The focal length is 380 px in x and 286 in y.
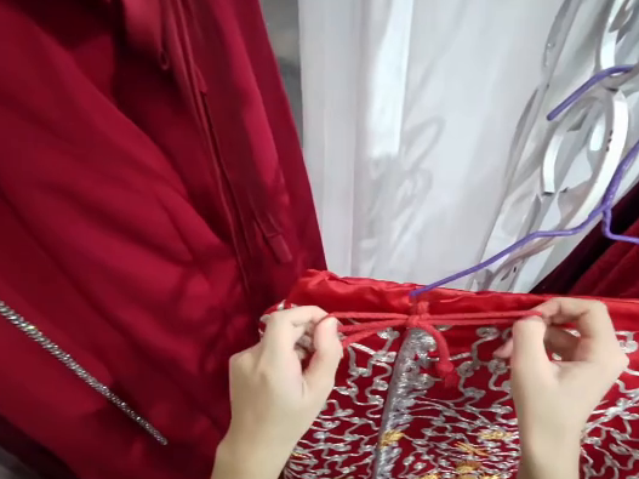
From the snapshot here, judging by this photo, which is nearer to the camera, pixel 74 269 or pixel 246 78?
pixel 74 269

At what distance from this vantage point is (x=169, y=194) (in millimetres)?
321

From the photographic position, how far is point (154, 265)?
1.145ft

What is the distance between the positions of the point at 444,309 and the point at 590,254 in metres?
0.38

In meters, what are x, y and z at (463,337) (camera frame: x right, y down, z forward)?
(0.106, 0.095, 0.257)

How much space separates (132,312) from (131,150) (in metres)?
0.18

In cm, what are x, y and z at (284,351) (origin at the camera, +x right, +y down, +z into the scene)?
(-2.0, 8.6, 21.8)

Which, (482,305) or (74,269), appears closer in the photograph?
(482,305)

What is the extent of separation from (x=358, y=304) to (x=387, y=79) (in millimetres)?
388

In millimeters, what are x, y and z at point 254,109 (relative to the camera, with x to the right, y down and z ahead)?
(-50, -146, 393)

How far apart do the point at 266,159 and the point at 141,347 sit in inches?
10.78

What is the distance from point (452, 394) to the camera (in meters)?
0.28

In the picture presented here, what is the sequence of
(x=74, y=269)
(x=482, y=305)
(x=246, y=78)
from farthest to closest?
(x=246, y=78)
(x=74, y=269)
(x=482, y=305)

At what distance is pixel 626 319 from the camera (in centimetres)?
22.5

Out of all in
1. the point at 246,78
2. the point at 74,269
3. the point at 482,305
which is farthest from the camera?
the point at 246,78

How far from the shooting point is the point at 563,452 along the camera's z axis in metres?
0.18

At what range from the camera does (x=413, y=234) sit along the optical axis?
68.1 cm

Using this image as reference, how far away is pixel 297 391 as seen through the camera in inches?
8.56

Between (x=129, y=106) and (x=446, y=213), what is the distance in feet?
1.53

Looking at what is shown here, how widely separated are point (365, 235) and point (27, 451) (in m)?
0.53

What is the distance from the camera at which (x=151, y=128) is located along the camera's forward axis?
0.35 m

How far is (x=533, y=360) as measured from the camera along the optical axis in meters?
0.19
